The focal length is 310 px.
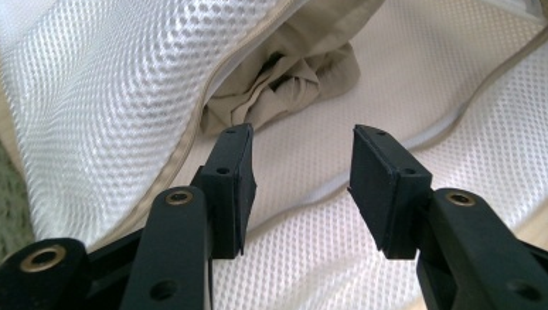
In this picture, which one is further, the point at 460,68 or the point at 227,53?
the point at 460,68

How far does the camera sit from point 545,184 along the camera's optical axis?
0.20 metres

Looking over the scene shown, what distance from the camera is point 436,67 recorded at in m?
0.26

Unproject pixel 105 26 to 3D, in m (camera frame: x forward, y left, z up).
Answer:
(0.158, 0.087, 0.067)

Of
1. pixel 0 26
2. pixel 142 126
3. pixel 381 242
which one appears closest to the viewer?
pixel 381 242

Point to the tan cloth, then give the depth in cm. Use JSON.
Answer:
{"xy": [295, 72], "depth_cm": 21.1}

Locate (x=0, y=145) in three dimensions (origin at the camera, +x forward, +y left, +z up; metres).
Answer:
(0.198, 0.174, 0.006)

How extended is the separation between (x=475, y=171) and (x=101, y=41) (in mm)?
238

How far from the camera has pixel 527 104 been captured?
22.5 cm

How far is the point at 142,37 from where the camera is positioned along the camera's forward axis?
0.13 metres

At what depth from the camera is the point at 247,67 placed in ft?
0.64

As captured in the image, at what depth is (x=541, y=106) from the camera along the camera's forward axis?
0.736 ft

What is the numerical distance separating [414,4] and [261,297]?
0.30 m

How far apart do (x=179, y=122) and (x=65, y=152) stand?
55 millimetres

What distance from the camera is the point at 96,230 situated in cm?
12.1

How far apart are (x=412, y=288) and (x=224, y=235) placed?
12.9cm

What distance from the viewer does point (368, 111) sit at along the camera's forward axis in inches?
9.05

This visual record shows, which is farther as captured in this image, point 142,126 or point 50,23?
point 50,23

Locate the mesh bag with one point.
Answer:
(112, 87)
